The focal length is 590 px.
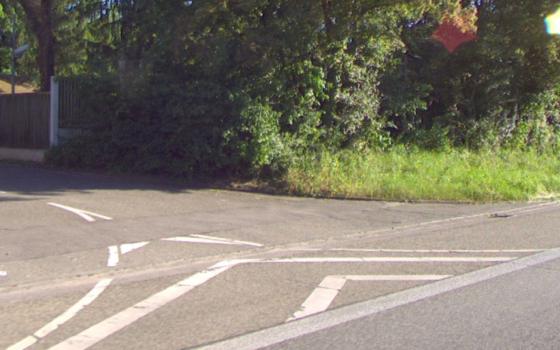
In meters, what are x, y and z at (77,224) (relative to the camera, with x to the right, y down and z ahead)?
(-3.20, 0.77, 9.09)

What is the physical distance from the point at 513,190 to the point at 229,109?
8109mm

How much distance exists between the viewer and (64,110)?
16.7m

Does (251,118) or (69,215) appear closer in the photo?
(69,215)

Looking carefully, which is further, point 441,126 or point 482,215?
point 441,126

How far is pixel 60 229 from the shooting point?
340 inches

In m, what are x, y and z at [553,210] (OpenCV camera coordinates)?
(6.11, 0.74, 14.86)

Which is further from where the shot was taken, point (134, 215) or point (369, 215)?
point (369, 215)

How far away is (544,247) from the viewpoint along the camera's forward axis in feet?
31.6

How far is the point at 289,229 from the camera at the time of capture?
10339 mm

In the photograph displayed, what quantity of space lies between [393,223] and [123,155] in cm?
695

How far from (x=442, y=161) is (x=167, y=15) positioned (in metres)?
9.48

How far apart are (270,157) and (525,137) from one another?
13920 mm

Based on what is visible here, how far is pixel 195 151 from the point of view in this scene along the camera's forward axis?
46.3 ft

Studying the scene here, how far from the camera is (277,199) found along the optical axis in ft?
44.3

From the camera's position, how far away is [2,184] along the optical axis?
1237 centimetres

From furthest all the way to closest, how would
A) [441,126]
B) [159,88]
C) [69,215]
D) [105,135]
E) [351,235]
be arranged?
1. [441,126]
2. [105,135]
3. [159,88]
4. [351,235]
5. [69,215]

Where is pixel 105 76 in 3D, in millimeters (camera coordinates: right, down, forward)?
(-4210, -2307, 13854)

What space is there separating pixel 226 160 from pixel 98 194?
348cm

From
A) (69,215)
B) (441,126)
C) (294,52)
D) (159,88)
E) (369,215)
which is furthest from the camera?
(441,126)

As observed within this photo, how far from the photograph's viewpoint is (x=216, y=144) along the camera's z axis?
14.2 m

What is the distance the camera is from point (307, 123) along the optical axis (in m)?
15.8

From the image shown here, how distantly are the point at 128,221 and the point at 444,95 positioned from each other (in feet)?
50.5
